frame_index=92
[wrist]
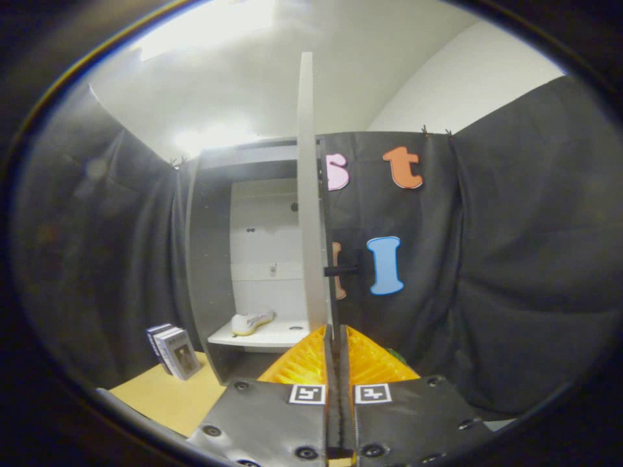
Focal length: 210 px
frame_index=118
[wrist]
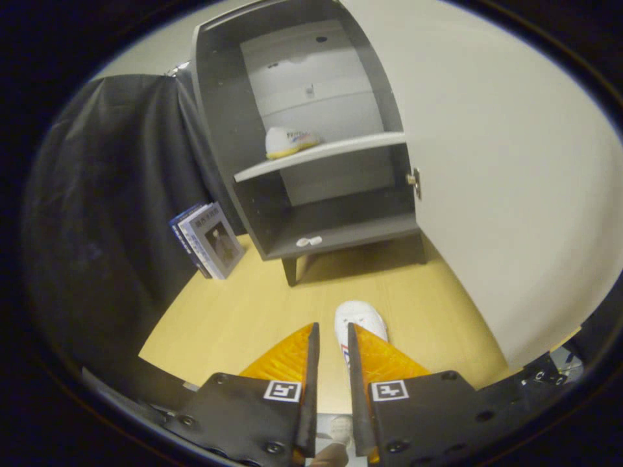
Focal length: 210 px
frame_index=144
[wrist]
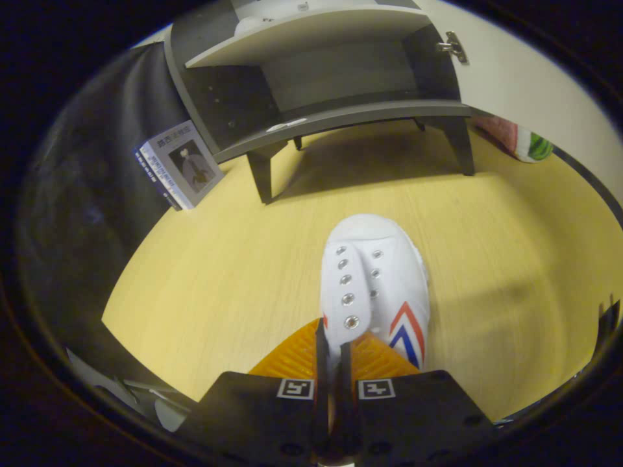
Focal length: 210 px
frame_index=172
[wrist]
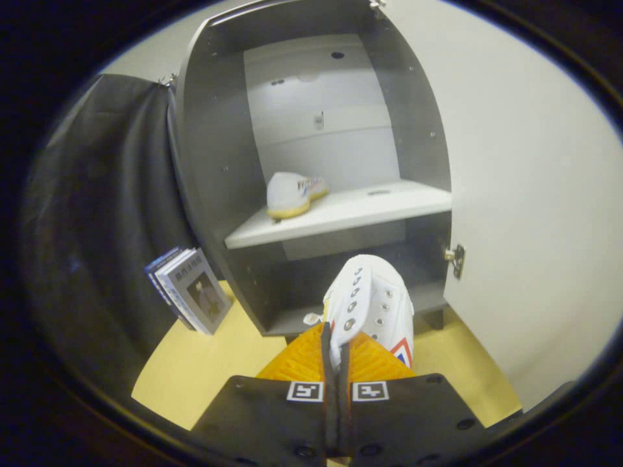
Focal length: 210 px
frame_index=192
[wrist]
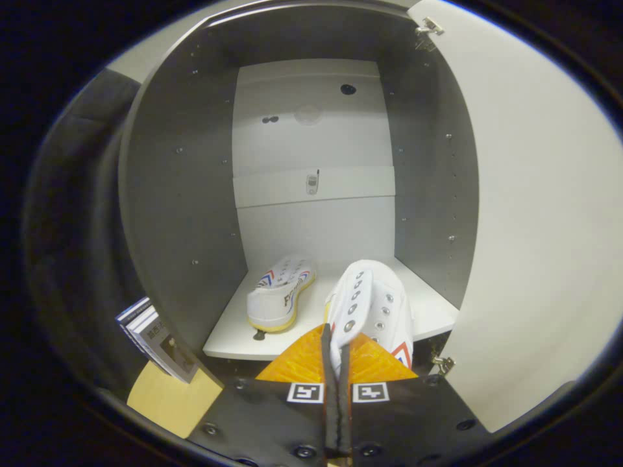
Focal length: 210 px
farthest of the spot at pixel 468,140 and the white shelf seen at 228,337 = The white shelf seen at 228,337.
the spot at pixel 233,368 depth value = 0.253 m.
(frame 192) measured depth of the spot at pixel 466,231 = 0.205 m.
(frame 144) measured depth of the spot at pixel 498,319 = 0.115 m.
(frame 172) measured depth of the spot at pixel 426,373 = 0.274 m.
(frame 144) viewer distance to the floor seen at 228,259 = 0.294 m.
